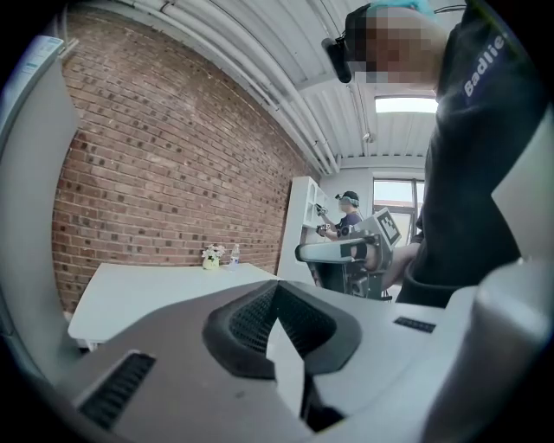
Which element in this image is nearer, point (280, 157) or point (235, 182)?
point (235, 182)

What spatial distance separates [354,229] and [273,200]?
138.2cm

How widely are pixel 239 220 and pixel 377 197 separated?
2.925m

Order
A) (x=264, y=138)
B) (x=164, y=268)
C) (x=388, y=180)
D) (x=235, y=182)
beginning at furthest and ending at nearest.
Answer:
(x=388, y=180)
(x=264, y=138)
(x=235, y=182)
(x=164, y=268)

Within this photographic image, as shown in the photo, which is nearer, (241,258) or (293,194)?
(241,258)

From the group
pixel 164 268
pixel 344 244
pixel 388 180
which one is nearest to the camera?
pixel 344 244

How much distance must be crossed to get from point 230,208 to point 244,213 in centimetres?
16.6

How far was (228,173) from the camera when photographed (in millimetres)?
1036

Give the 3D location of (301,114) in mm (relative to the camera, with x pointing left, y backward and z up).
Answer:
(-301, -1381, 1343)

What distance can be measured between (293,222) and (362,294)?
148.7cm

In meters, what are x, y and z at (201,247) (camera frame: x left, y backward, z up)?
(0.586, -0.903, -0.208)

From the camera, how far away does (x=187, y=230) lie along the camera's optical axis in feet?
2.661

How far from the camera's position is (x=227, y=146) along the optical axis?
3.210 ft

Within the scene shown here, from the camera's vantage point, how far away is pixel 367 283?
0.176 meters

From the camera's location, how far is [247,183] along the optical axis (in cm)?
121.1

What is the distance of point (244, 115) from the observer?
1059 millimetres

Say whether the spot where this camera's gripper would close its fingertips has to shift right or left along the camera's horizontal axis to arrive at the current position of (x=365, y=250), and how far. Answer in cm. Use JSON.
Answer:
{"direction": "right", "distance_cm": 12.6}

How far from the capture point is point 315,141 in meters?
1.755

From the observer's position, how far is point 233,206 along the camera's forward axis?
1.113 meters

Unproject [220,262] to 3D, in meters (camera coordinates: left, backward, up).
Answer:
(0.496, -1.040, -0.369)

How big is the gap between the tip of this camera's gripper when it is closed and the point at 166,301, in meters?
0.641

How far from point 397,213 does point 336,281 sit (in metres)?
3.230

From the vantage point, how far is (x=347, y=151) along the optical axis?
226.9 centimetres

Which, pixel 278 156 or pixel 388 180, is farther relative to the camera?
pixel 388 180

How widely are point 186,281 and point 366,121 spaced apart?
258.6 cm

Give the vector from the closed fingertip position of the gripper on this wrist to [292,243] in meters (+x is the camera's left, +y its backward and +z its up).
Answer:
(-0.173, -1.530, -0.250)

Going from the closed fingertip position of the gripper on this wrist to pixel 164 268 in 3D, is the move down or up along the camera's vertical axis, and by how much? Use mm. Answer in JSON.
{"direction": "down", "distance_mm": 264}
